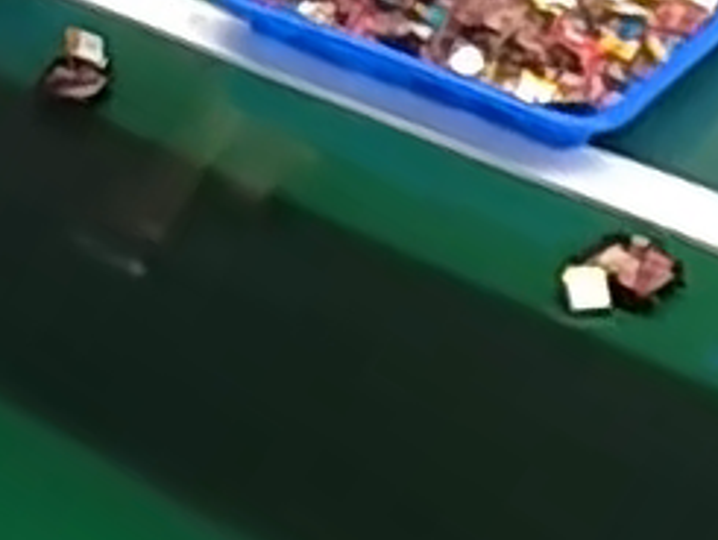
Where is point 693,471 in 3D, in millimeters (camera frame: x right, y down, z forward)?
(253, 156, 1349)

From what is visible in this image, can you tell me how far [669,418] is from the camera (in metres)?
1.350

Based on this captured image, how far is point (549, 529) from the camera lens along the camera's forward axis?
1.406m

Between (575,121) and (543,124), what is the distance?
0.62 inches

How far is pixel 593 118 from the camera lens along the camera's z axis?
0.876 m

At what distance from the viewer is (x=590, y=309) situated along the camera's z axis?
785 millimetres

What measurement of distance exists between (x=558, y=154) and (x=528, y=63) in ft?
0.173

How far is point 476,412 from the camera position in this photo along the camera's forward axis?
4.609 ft

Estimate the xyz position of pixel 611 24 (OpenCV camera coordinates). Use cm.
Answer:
(13.0, -12.8, 93.0)

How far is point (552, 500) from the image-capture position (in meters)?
1.406

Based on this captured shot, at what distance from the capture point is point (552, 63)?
2.953 ft

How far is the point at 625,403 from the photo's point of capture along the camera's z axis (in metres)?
1.366

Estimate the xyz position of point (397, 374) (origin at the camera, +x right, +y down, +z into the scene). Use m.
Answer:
(0.031, 0.089, 1.455)

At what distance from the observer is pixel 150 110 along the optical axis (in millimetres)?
1224
